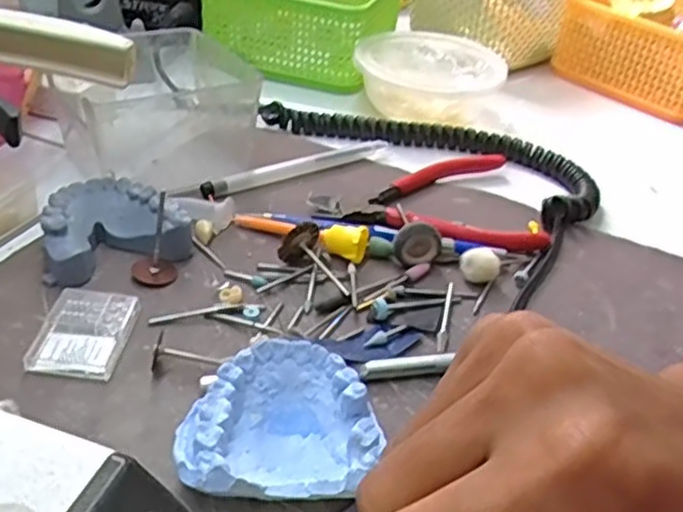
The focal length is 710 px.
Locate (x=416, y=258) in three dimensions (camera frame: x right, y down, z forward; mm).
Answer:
(37, 1, 358)

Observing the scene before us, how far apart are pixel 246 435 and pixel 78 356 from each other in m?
0.082

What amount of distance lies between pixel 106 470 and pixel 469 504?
0.087 metres

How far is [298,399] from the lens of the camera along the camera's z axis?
0.867 ft

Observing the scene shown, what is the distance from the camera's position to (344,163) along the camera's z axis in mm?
440

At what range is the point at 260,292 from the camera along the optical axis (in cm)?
33.3

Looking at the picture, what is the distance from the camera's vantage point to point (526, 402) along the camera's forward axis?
15.6cm

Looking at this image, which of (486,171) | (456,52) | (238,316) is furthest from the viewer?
(456,52)

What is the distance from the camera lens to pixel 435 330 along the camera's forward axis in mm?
321

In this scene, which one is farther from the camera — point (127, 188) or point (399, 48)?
point (399, 48)

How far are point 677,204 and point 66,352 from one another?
1.668 ft

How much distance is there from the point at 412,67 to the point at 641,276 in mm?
208

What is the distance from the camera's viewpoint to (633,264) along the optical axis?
38.6 centimetres

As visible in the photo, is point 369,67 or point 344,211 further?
point 369,67

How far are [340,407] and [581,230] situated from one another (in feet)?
0.698

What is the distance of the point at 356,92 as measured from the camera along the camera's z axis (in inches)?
20.47

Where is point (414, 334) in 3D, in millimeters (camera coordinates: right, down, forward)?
(33, 35, 319)

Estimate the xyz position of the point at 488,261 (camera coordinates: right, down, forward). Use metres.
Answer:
(0.072, 0.003, 0.348)

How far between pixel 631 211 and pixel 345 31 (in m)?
0.315

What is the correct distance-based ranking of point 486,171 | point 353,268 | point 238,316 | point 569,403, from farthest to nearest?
point 486,171, point 353,268, point 238,316, point 569,403

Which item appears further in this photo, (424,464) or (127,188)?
(127,188)

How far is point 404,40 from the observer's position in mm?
517

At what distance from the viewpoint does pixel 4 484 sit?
0.541 feet
